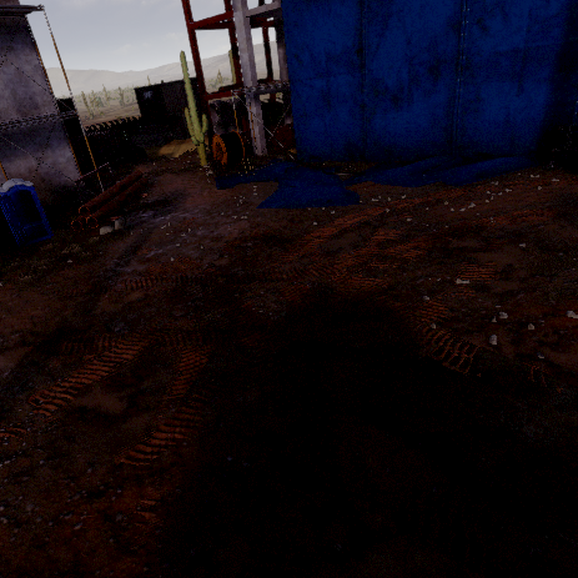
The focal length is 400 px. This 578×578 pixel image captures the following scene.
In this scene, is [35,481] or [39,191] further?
[39,191]

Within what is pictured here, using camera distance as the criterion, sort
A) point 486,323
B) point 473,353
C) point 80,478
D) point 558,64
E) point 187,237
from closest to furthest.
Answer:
point 80,478 → point 473,353 → point 486,323 → point 187,237 → point 558,64

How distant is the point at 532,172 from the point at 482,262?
26.1ft

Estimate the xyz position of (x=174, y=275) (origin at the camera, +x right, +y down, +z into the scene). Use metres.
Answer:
(-3.36, -0.41, 11.26)

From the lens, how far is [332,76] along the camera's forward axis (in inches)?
756

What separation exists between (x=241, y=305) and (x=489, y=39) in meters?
14.5

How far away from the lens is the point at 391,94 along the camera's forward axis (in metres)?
18.2

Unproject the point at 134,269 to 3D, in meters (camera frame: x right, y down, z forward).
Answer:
(-4.80, -0.62, 11.90)

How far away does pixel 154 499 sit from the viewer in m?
5.13

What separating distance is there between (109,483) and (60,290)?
24.8ft

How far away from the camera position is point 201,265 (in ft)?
38.5

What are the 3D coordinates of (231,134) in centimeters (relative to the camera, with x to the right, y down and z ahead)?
(-320, -838, 2133)

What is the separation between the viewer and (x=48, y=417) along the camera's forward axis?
21.6 feet

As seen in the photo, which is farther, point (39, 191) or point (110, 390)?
point (39, 191)

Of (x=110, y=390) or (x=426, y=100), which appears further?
(x=426, y=100)

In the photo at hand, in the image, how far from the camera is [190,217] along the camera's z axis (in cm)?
1582

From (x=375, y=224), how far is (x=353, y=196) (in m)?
2.87

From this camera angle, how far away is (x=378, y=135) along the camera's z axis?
19367 mm

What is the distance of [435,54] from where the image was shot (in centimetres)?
1674

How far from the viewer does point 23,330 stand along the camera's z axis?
929 centimetres

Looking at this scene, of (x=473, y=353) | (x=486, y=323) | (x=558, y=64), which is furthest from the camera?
(x=558, y=64)

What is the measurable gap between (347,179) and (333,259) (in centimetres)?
797

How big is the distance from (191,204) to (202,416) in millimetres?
13000
